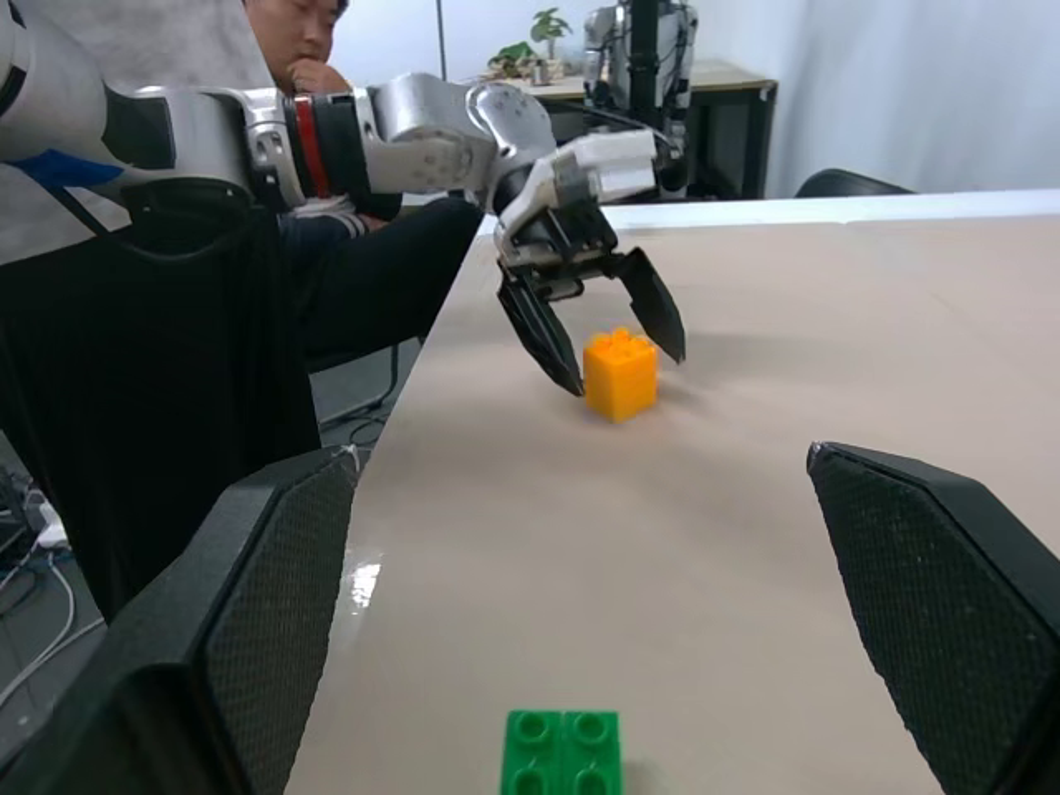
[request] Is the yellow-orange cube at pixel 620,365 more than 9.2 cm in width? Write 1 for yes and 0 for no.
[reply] 0
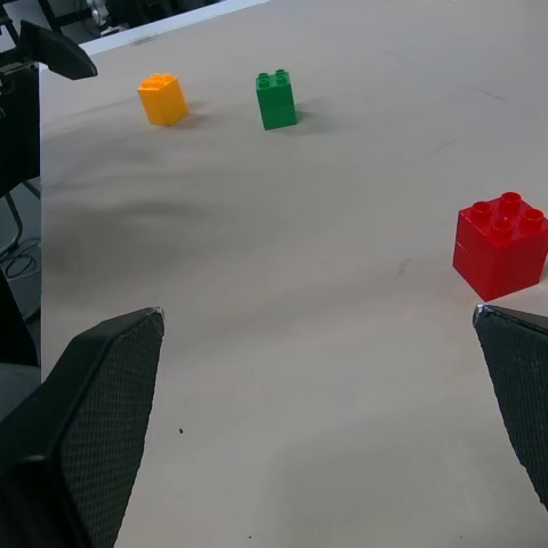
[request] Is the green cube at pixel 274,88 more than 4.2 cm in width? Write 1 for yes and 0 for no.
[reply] 0
